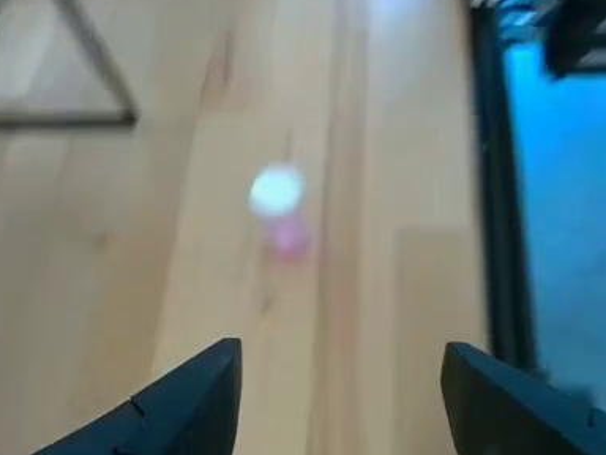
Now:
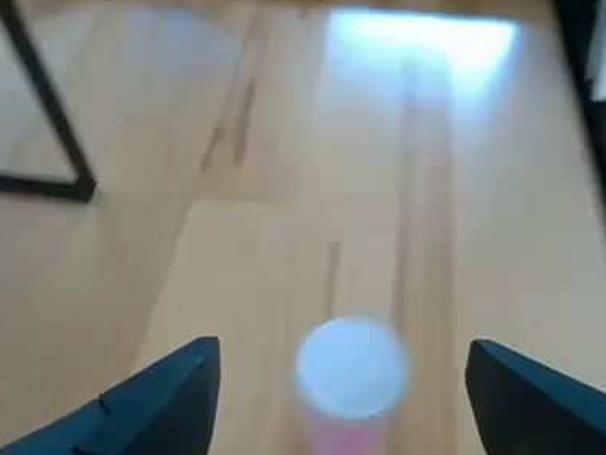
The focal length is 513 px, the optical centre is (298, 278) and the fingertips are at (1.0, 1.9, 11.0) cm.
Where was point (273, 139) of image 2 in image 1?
[248, 61]
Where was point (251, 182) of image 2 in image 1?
[234, 96]
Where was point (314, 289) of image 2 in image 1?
[277, 164]
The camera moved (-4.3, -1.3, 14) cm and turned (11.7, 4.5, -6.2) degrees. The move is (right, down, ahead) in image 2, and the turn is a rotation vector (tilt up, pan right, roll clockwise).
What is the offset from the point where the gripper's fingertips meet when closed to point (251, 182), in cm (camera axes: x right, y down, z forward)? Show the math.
Match in image 1: (234, 96)
Lens distortion: small
Corrected for the turn = (234, 96) rotated by (-11.7, -4.5, 6.2) degrees = (211, 198)
Parallax in x = 211 − 251 = -40 px
Pixels from centre = 211 − 298 = -87 px
Depth = (focal length × move right − pixels from centre × move ahead) / parallax = (513 × (-4.3) − (-87) × 14) / (-40) = (-2205.9 − (-1218)) / (-40) = -987.9 / (-40) = 24.7 cm
Right of the camera = (x − centre x) × depth / focal length = (251 − 298) × 24.7 / 513 = -2.3 cm
Down from the camera = (y − centre y) × depth / focal length = (182 − 278) × 24.7 / 513 = -4.6 cm
From the fingertips = (right, down, depth) − fingertips = (-2.3, -4.6, 24.7) − (1.0, 1.9, 11.0) = (-3.3, -6.5, 13.7) cm
If I closed now, would that point be between the fingertips? no
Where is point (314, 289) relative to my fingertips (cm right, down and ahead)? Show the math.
Match in image 1: (277, 164)
Lens distortion: small
Corrected for the turn = (277, 164) rotated by (-11.7, -4.5, 6.2) degrees = (244, 266)
Parallax in x = 244 − 314 = -70 px
Pixels from centre = 244 − 298 = -54 px
Depth = (focal length × move right − pixels from centre × move ahead) / parallax = (513 × (-4.3) − (-54) × 14) / (-70) = (-2205.9 − (-756)) / (-70) = -1449.9 / (-70) = 20.7 cm
Right of the camera = (x − centre x) × depth / focal length = (314 − 298) × 20.7 / 513 = 0.6 cm
Down from the camera = (y − centre y) × depth / focal length = (289 − 278) × 20.7 / 513 = 0.4 cm
From the fingertips = (right, down, depth) − fingertips = (0.6, 0.4, 20.7) − (1.0, 1.9, 11.0) = (-0.4, -1.5, 9.7) cm
If I closed now, would that point be between the fingertips? no
